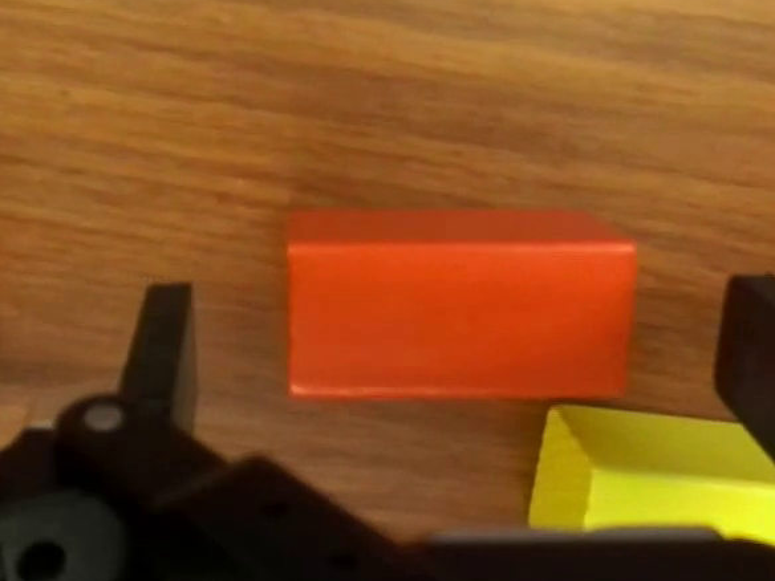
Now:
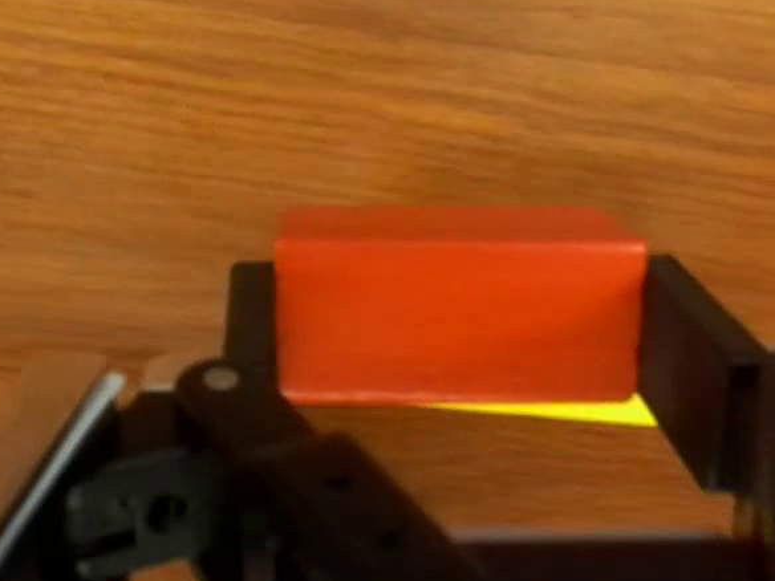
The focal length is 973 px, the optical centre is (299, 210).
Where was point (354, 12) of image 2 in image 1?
[512, 130]
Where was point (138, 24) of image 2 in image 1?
[258, 138]
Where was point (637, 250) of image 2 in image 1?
moved
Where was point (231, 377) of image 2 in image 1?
on the gripper
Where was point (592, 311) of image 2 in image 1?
moved
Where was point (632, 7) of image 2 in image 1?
out of view
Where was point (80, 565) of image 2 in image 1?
on the gripper
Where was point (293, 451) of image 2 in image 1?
on the gripper
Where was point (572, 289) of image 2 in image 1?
moved
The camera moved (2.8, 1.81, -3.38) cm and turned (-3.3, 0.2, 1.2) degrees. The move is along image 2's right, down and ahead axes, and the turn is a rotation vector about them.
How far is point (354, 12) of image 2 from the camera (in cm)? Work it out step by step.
In image 1: (512, 130)
Lens distortion: small
Without the rotation = (512, 130) rotated by (3.3, -0.2, -1.2) degrees = (508, 69)
Parallax in x = 508 - 354 = 154 px
Pixels from centre = 508 - 299 = 209 px
Depth = (focal length · move right - pixels from centre · move ahead) / parallax = (973 · 2.8 - 209 · (-3.38)) / 154 = (2724.4 - (-706.42)) / 154 = 3430.82 / 154 = 22.3 cm
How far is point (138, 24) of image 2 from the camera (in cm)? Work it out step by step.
In image 1: (258, 138)
Lens distortion: small
Without the rotation = (258, 138) rotated by (3.3, -0.2, -1.2) degrees = (252, 82)
Parallax in x = 252 - 138 = 114 px
Pixels from centre = 252 - 299 = -47 px
Depth = (focal length · move right - pixels from centre · move ahead) / parallax = (973 · 2.8 - (-47) · (-3.38)) / 114 = (2724.4 - 158.86) / 114 = 2565.54 / 114 = 22.5 cm
